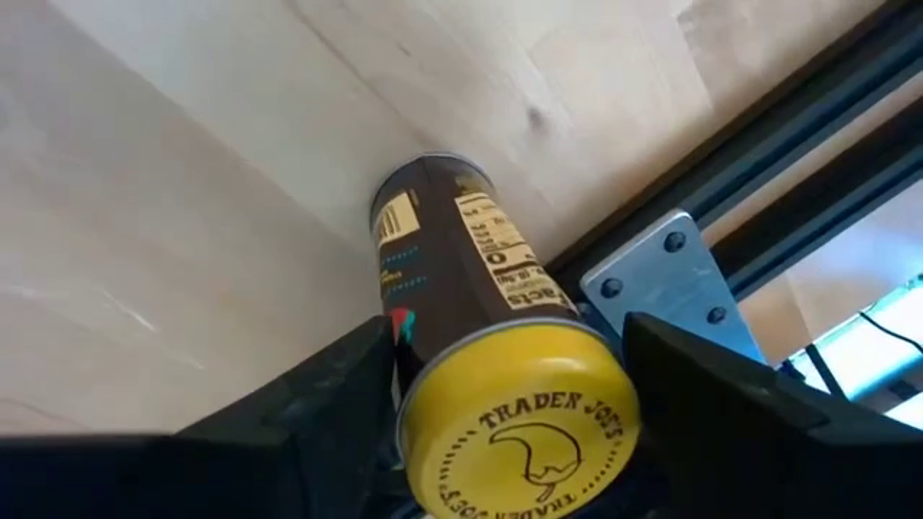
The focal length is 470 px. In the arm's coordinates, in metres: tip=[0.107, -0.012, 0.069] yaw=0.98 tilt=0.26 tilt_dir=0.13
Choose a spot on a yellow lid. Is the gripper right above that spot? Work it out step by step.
Yellow lid: at (521, 426)
Where the gripper would land: (447, 196)
Offset right in the image ~ -0.003 m
Offset up in the image ~ 0.003 m
Image right, in the arm's axes = (cos(yaw), sin(yaw)) = (cos(0.98), sin(0.98)) = (0.557, 0.830)
Image up, in the arm's axes = (-sin(yaw), cos(yaw)) = (-0.830, 0.557)
Move = offset right * image right + offset up * image up = -0.003 * (0.557, 0.830) + 0.003 * (-0.830, 0.557) = (-0.004, -0.001) m
Goal = tip + move = (0.107, -0.012) + (-0.004, -0.001) = (0.103, -0.013) m
Distance to move = sqrt((-0.004)**2 + (-0.001)**2) = 0.004 m
Lined up (within 0.02 m)? 0.004 < 0.02, so yes
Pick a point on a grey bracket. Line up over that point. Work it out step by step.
Grey bracket: at (658, 278)
Where the gripper would land: (447, 196)
Offset right in the image ~ 0.086 m
Offset up in the image ~ -0.035 m
Image right, in the arm's axes = (cos(yaw), sin(yaw)) = (cos(0.98), sin(0.98)) = (0.557, 0.830)
Image up, in the arm's axes = (-sin(yaw), cos(yaw)) = (-0.830, 0.557)
Move = offset right * image right + offset up * image up = 0.086 * (0.557, 0.830) + (-0.035) * (-0.830, 0.557) = (0.077, 0.052) m
Goal = tip + move = (0.107, -0.012) + (0.077, 0.052) = (0.184, 0.040) m
Distance to move = sqrt(0.077**2 + 0.052**2) = 0.093 m
Lined up to begin with (within 0.02 m)? 0.093 >= 0.02, so no
